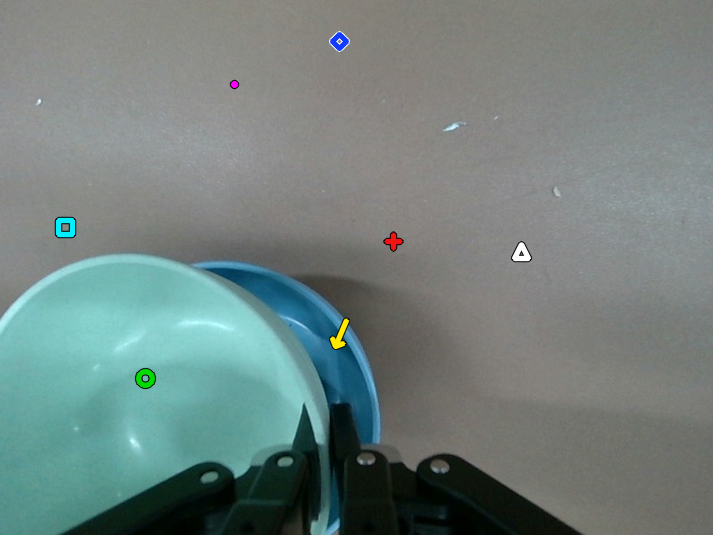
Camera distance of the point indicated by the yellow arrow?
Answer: It's roughly 192 mm from the lens.
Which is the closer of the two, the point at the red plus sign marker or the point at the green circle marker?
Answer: The point at the green circle marker is nearer.
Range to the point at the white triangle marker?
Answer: Its depth is about 206 mm.
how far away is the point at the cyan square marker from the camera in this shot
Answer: Somewhere near 250 mm.
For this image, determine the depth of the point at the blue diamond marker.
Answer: It's 213 mm away.
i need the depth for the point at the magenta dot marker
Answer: It's roughly 224 mm from the lens.
